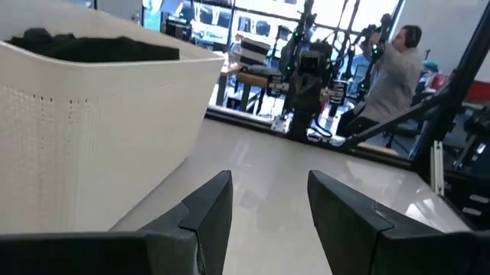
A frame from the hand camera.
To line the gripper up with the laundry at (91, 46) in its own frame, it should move 26 centimetres left and 6 centimetres up.
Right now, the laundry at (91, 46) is 41 centimetres from the gripper tips.
